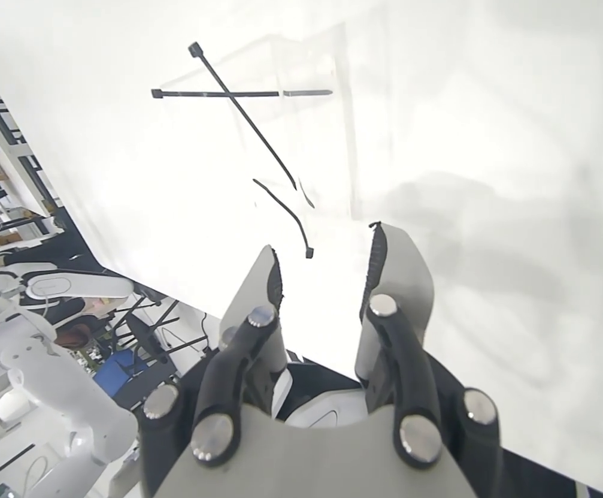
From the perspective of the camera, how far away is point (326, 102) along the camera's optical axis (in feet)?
0.478

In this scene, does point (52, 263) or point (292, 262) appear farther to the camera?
point (52, 263)

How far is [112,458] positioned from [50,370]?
0.264 meters

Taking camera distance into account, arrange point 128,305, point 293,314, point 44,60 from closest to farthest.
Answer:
point 293,314
point 44,60
point 128,305

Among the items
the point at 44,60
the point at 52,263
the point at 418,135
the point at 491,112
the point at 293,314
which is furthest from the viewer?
the point at 52,263

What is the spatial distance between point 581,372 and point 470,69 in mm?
147

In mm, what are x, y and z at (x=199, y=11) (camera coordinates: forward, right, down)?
(174, -61, -147)

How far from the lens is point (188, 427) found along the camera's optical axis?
0.069 meters

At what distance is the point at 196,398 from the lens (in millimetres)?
74

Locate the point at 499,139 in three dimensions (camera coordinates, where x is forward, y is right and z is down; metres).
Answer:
(0.103, 0.082, -0.045)

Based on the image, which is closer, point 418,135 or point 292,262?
point 418,135

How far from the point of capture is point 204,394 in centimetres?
6.9

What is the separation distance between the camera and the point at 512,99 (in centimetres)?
9.6

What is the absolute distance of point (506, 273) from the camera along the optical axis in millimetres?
121

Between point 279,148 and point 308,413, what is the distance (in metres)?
0.535

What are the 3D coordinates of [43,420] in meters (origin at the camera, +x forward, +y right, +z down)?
(4.537, -4.030, 2.707)

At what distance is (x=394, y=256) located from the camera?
0.101 meters

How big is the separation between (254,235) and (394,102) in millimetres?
152

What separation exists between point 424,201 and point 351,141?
0.166ft

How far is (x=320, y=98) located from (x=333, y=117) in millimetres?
13

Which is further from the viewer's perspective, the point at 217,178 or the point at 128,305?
the point at 128,305

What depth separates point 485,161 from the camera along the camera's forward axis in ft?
0.358

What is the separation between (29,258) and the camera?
1758 millimetres
